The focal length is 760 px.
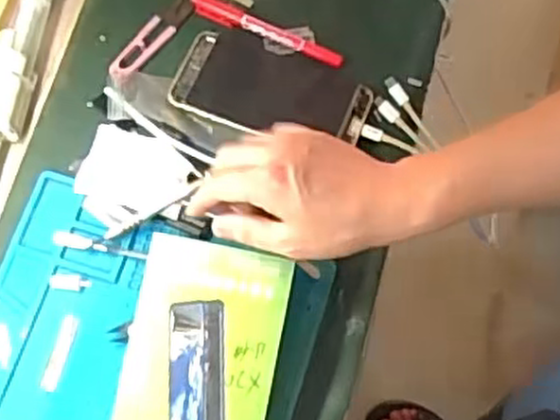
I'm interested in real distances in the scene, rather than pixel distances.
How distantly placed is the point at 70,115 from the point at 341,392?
310mm

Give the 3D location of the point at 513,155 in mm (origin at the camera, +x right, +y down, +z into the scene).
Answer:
(137, -32, 450)

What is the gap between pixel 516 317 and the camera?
1250 millimetres

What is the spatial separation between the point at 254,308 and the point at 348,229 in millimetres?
108

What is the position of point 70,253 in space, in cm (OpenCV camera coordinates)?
(-16.2, 3.4, 58.1)

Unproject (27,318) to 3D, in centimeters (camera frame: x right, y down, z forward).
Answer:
(-19.1, 8.2, 56.8)

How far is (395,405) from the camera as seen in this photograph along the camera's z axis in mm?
1268

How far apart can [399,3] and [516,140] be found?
0.260 m

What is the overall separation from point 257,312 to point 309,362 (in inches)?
2.43

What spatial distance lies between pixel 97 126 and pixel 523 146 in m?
0.336

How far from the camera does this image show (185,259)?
0.547 metres

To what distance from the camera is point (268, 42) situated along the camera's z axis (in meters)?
0.644

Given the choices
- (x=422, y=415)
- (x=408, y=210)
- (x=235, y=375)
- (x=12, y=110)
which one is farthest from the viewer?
(x=422, y=415)

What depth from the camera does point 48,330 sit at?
56.5 cm

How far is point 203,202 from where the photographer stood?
1.684ft

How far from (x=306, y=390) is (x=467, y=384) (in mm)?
784

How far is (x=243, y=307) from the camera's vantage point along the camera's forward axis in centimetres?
54.0

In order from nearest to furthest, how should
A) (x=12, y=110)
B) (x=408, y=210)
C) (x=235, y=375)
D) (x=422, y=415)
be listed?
(x=408, y=210)
(x=235, y=375)
(x=12, y=110)
(x=422, y=415)

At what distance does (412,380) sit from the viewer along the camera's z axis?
127.1 cm

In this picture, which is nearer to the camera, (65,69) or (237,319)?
(237,319)

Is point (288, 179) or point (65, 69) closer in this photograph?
point (288, 179)

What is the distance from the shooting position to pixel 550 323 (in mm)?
1248

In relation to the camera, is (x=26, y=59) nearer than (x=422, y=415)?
Yes
